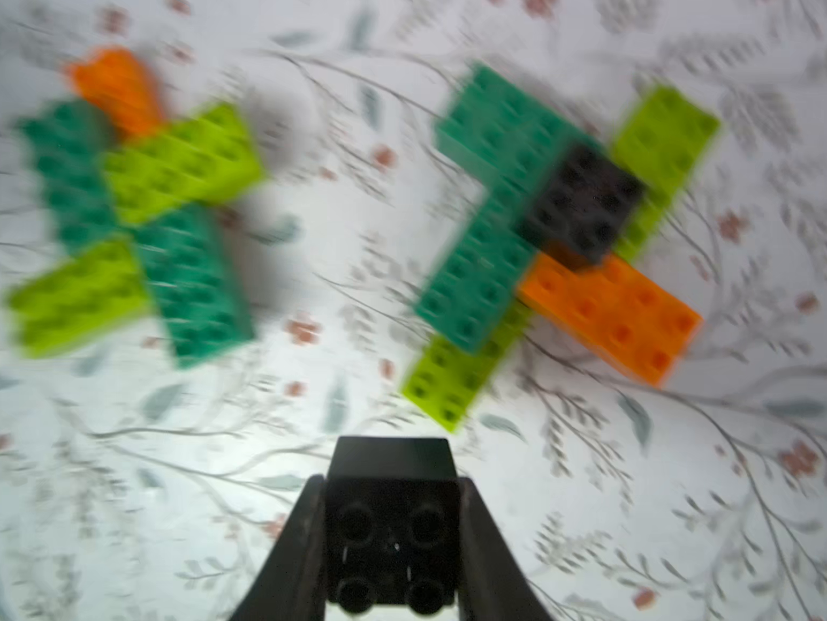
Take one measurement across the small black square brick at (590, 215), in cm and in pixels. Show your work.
Actual span ≈ 2.9 cm
Edges: (544, 185), (618, 233)
Span in the image = sqrt((618 - 544)^2 + (233 - 185)^2) = 88 px
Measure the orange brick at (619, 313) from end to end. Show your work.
Actual span ≈ 6.4 cm
Edges: (538, 256), (680, 356)
Span in the image = sqrt((680 - 538)^2 + (356 - 256)^2) = 174 px
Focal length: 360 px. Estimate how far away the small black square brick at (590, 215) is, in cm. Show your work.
Distance from the camera = focal length * actual span / span in the image = 360 * 2.9 / 88 = 11.9 cm
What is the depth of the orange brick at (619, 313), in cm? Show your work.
Distance from the camera = focal length * actual span / span in the image = 360 * 6.4 / 174 = 13.2 cm
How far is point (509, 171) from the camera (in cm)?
14.7
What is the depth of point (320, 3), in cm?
19.6
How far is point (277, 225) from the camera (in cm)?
19.3
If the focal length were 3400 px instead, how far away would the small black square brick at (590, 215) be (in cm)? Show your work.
Distance from the camera = focal length * actual span / span in the image = 3400 * 2.9 / 88 = 112.0 cm
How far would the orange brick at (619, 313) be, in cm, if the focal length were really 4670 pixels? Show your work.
Distance from the camera = focal length * actual span / span in the image = 4670 * 6.4 / 174 = 171.8 cm
